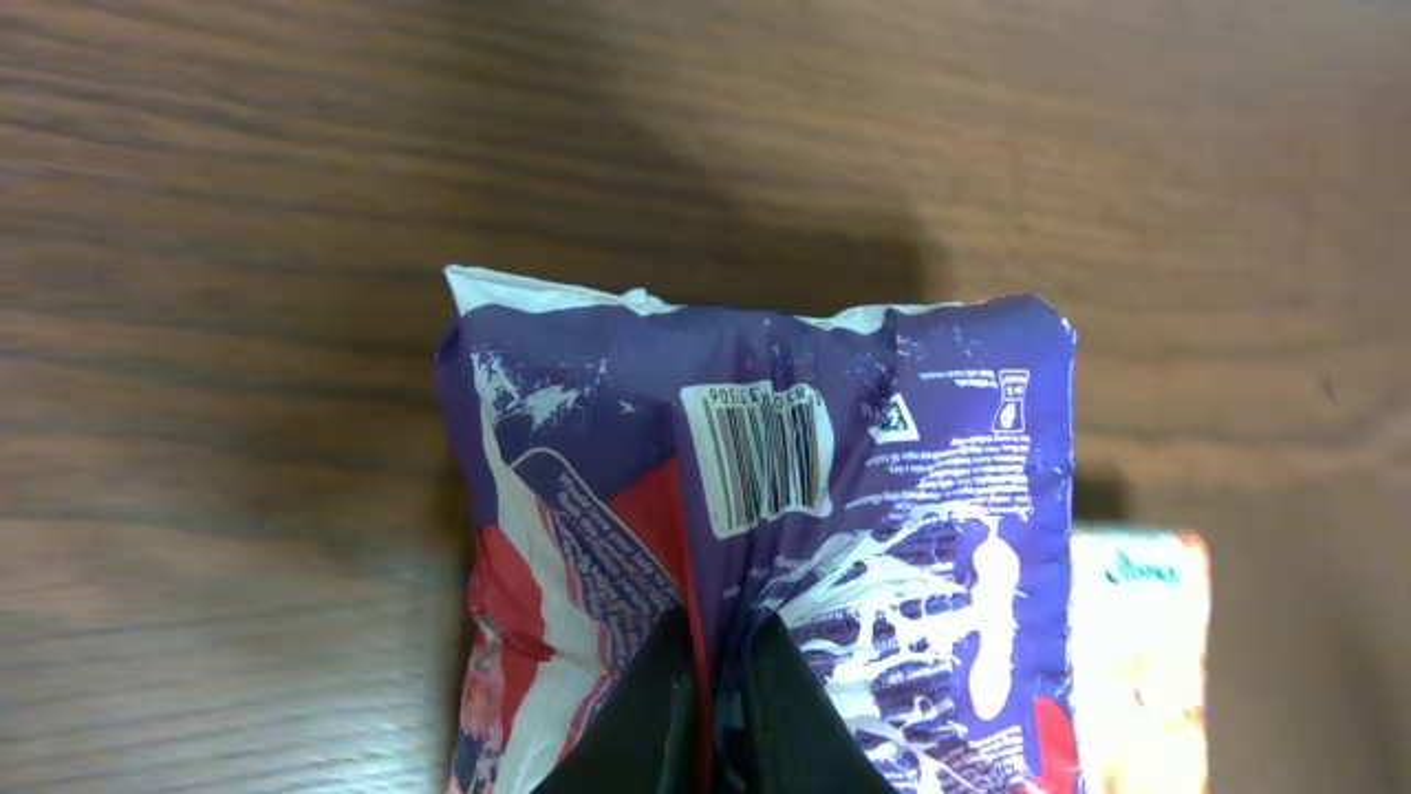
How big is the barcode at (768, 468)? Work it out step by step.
Real size ≈ 1.8 cm
Edge pixels: (750, 384), (779, 516)
Size in pixels = √((779 - 750)² + (516 - 384)²) = 135 px
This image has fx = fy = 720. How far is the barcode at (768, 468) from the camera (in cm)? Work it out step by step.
Depth = focal length · real size / size in pixels = 720 · 1.8 / 135 = 9.6 cm
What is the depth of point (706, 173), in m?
0.176
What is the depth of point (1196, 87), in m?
0.251
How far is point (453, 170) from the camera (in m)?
0.153
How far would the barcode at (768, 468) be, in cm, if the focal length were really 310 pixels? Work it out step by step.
Depth = focal length · real size / size in pixels = 310 · 1.8 / 135 = 4.1 cm
